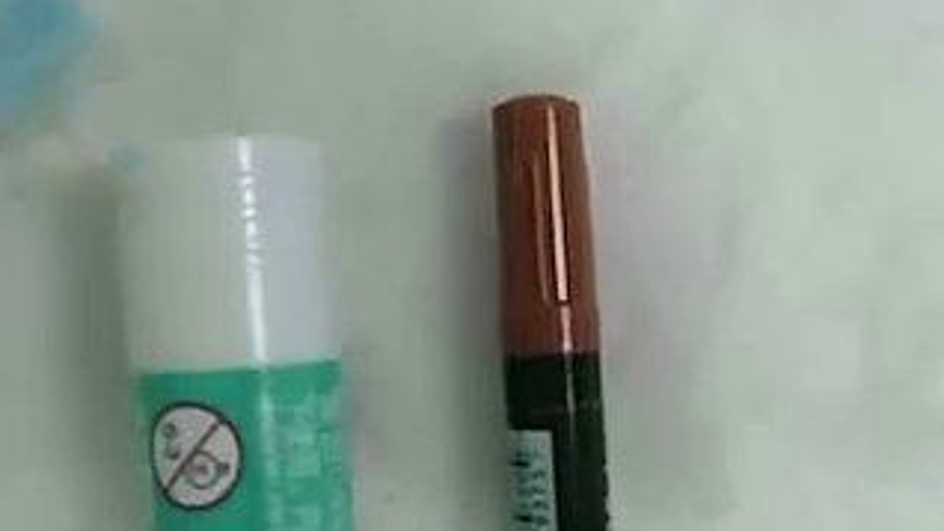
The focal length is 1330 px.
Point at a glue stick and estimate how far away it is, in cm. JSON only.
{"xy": [233, 345], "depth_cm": 12.6}
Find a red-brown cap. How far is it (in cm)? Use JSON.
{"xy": [550, 301], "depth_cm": 13.7}
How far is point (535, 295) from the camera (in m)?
0.136
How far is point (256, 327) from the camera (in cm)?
12.7
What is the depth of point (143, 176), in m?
0.129
